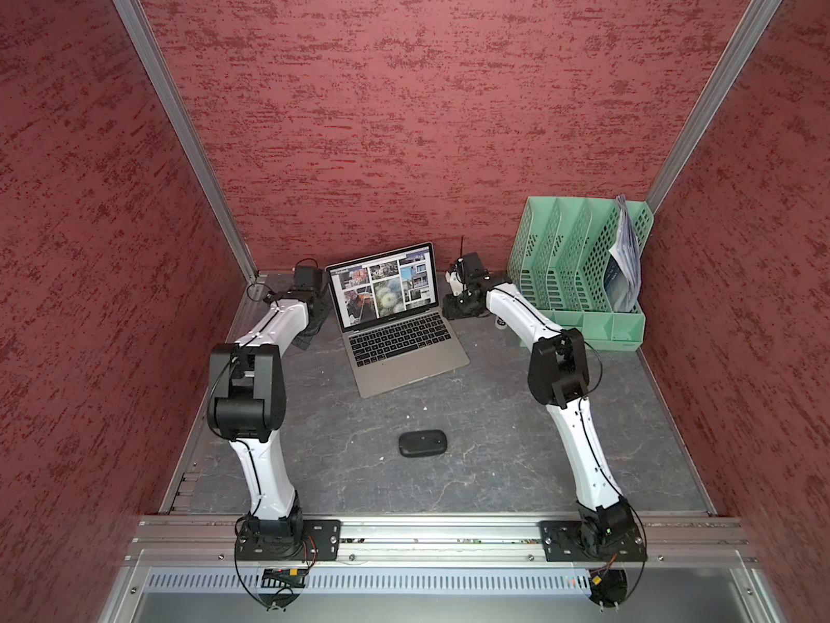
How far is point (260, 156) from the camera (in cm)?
95.9
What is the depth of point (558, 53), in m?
0.777
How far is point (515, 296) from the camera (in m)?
0.766
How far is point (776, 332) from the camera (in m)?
0.701
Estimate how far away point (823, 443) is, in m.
0.621
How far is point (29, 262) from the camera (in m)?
0.546
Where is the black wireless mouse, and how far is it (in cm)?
(417, 442), 86.8 cm
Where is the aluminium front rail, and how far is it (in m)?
(388, 542), 0.771 m
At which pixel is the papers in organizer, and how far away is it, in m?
(623, 274), 0.962 m
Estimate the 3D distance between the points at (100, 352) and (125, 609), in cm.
47.9
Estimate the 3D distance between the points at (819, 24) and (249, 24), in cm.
101.5
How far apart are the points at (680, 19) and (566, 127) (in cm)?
26.3
